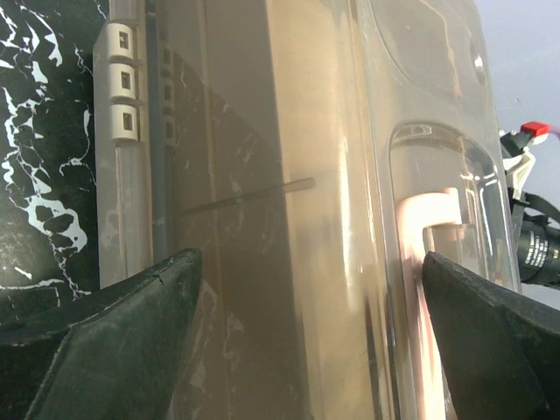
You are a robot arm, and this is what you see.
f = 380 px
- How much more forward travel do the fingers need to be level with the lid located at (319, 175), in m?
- 0.008m
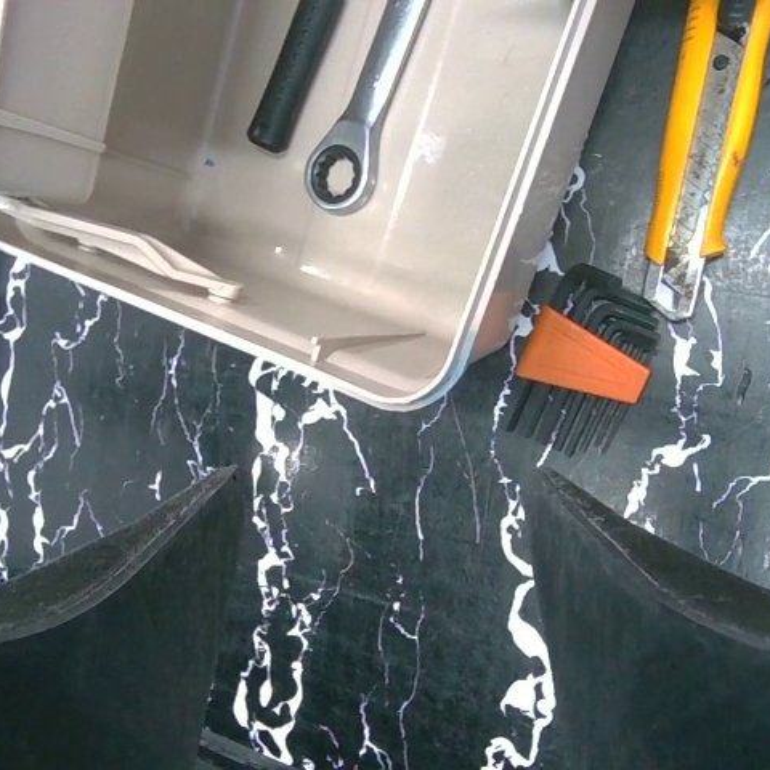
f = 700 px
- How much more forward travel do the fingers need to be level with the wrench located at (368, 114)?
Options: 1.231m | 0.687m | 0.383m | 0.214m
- 0.214m
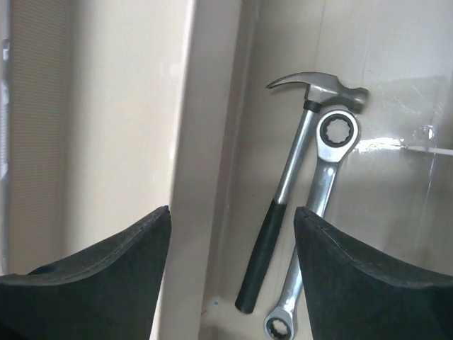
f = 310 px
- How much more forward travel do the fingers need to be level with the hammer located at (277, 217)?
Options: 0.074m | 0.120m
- 0.074m
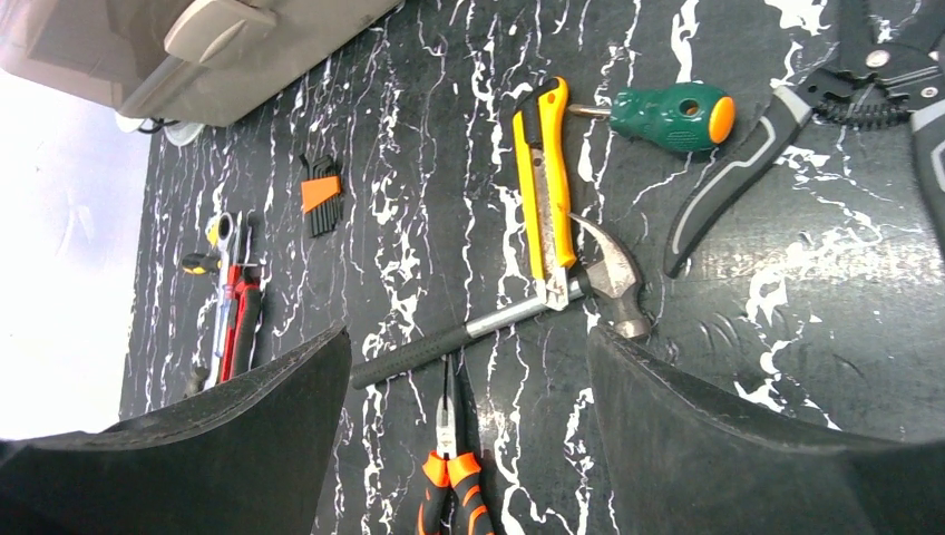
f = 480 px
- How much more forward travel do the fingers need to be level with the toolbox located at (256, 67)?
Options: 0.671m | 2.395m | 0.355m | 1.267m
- 0.355m
